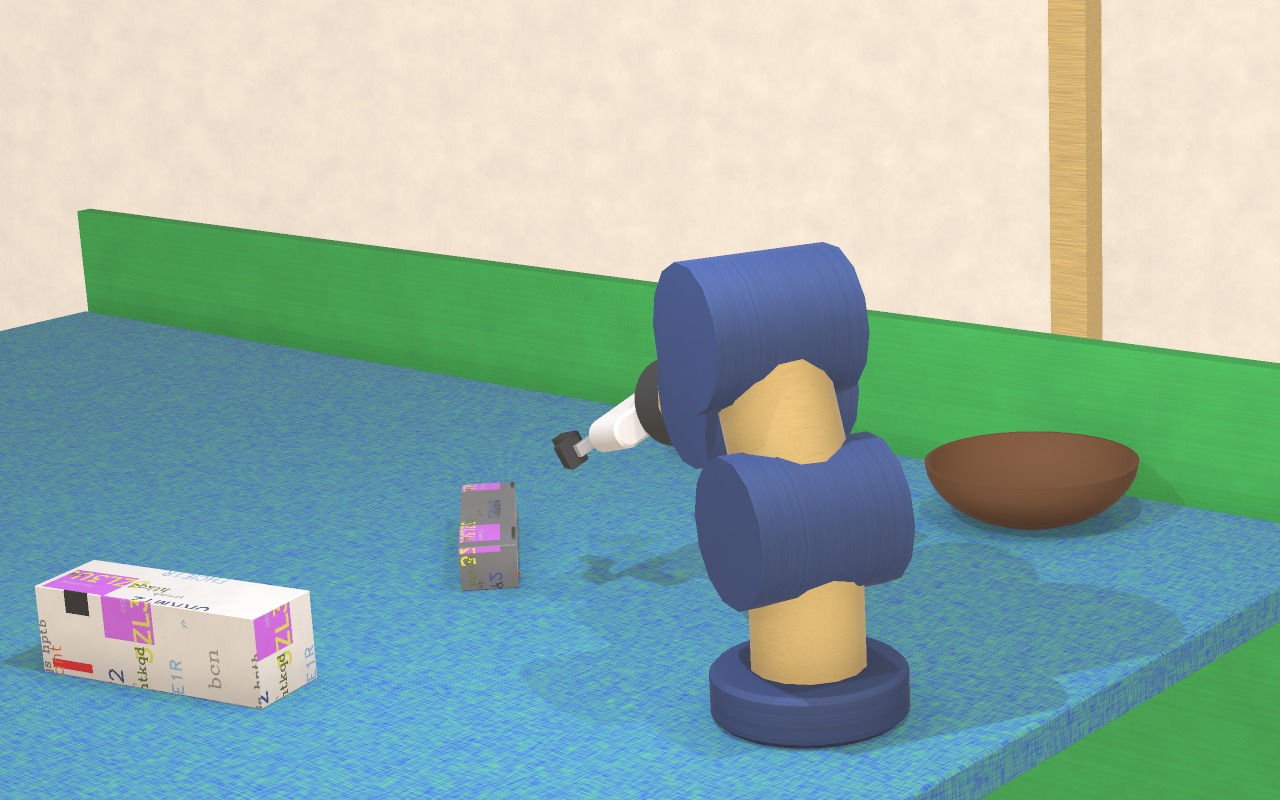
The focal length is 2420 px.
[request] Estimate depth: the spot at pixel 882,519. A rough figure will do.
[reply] roughly 1.6 metres
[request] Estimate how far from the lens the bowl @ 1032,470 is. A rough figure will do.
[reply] roughly 2.1 metres
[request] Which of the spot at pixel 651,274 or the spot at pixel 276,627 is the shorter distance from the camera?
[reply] the spot at pixel 276,627
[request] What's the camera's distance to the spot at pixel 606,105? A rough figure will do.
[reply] roughly 4.5 metres
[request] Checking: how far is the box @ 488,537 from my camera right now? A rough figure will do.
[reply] roughly 1.9 metres
